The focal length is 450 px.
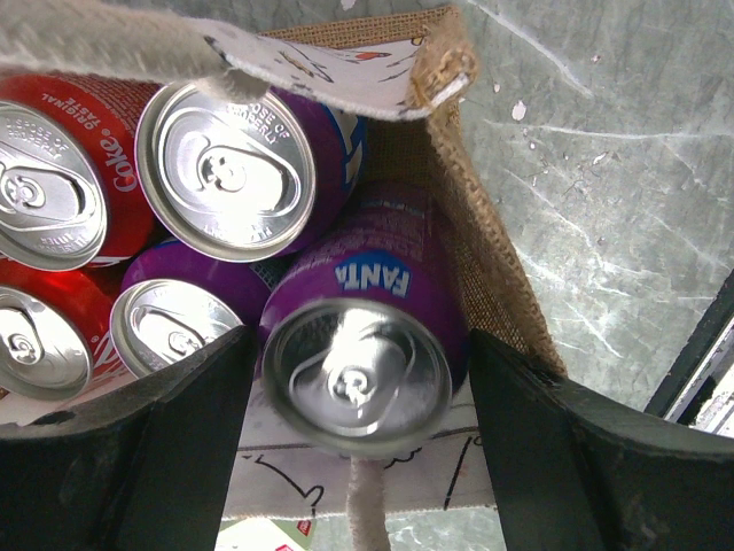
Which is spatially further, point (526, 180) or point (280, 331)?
point (526, 180)

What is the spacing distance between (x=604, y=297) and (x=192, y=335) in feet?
0.721

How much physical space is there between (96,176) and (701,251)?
0.277 m

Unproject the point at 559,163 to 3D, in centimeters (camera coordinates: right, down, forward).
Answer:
(9.6, -5.7, 22.3)

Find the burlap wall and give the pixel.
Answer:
[482, 229]

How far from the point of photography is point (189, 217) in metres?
0.133

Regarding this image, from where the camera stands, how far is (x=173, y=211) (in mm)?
133

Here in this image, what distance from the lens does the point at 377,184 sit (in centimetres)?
17.2

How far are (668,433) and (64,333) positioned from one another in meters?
0.181

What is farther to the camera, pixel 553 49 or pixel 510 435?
pixel 553 49

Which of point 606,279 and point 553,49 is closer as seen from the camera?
point 553,49

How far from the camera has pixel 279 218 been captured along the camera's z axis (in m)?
0.130

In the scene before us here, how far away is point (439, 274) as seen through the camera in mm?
127

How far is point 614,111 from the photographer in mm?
209

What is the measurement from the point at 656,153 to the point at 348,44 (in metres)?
0.156

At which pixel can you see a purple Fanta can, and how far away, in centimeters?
(358, 373), 11.2 centimeters

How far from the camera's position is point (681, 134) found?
21.0 centimetres

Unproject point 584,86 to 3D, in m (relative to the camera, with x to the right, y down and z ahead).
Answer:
(0.101, -0.089, 0.206)

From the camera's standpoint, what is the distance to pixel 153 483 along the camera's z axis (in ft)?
0.265
